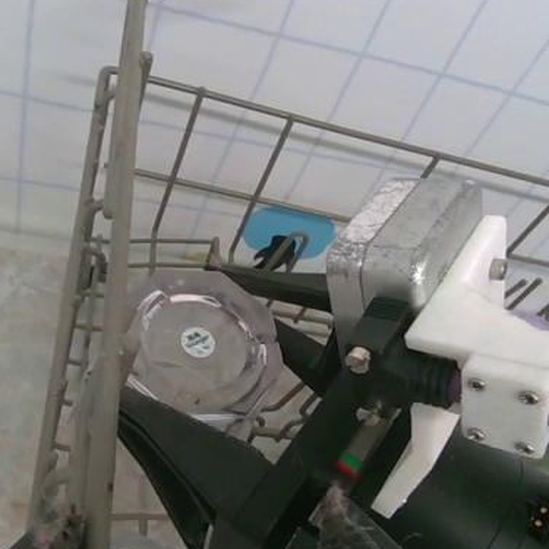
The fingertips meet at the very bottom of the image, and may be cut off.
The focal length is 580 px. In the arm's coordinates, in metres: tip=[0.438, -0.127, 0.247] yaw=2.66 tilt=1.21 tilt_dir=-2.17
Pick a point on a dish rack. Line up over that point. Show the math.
Dish rack: at (117, 237)
Going straight down, the gripper lands: below the image
Error right in the image ≈ -0.020 m
Error up in the image ≈ 0.069 m
Image right, in the arm's axes = (cos(yaw), sin(yaw)) = (cos(2.66), sin(2.66)) = (-0.886, 0.463)
Image up, in the arm's axes = (-sin(yaw), cos(yaw)) = (-0.463, -0.886)
Move = error right * image right + error up * image up = -0.020 * (-0.886, 0.463) + 0.069 * (-0.463, -0.886) = (-0.014, -0.070) m
Goal = tip + move = (0.438, -0.127) + (-0.014, -0.070) = (0.424, -0.197) m
Length of the move = sqrt((-0.014)^2 + (-0.070)^2) = 0.071 m
Lined up before the move (within 0.02 m)? 0.071 >= 0.02, so no
